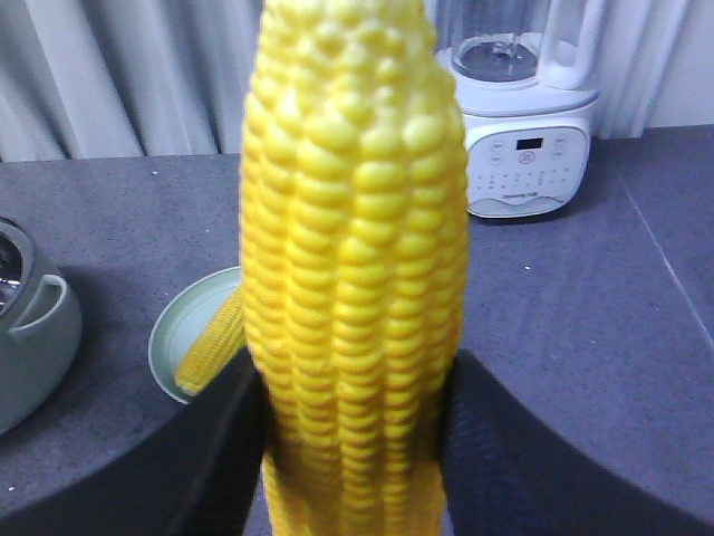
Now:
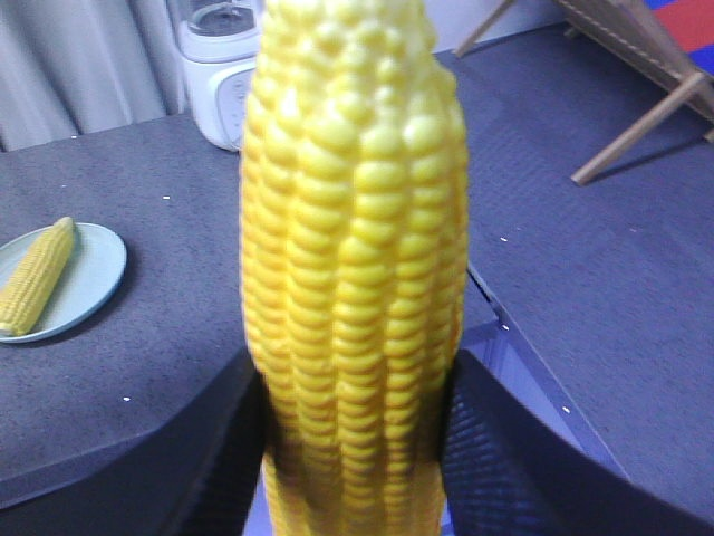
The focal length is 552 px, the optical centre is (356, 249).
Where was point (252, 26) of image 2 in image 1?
[532, 74]
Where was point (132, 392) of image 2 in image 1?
hidden
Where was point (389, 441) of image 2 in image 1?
on the gripper
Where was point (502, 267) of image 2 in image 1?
out of view
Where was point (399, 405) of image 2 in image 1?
moved
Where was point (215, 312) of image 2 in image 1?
hidden
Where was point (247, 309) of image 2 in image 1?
moved
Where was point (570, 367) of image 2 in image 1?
out of view
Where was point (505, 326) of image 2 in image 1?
out of view
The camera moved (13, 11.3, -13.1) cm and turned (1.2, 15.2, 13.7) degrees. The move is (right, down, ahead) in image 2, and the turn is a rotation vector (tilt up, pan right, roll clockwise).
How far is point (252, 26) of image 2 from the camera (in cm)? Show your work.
In image 1: (532, 74)
Lens distortion: small
With the camera's turn undone = (532, 74) rotated by (-1.2, -15.2, -13.7) degrees = (338, 75)
Parallax in x = 338 - 252 = 86 px
Pixels from centre = 338 - 356 = -18 px
Depth = (focal length * move right - pixels from centre * move ahead) / parallax = (552 * 13 - (-18) * (-13.1)) / 86 = (7176 - 235.8) / 86 = 6940.2 / 86 = 80.7 cm
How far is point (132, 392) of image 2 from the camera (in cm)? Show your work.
In image 1: hidden, so can't triangulate
Depth ~ 58.6 cm
